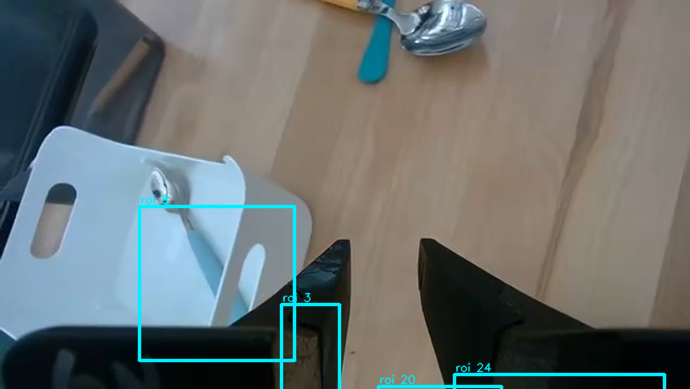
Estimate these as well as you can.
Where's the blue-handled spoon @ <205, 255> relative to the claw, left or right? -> Left for the blue-handled spoon @ <205, 255>.
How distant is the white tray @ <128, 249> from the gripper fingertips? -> The gap is 10.8 inches.
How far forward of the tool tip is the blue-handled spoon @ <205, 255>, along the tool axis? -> Something like 5.3 inches.
